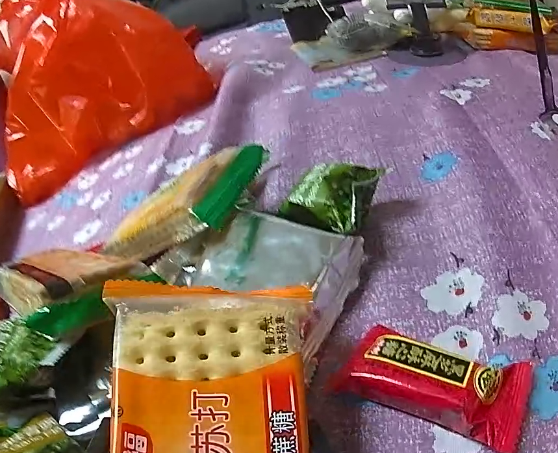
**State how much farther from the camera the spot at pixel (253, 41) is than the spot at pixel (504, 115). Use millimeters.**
Around 313 millimeters.

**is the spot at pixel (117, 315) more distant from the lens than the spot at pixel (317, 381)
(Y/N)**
N.

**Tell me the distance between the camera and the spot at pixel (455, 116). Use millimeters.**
Around 254 millimeters.

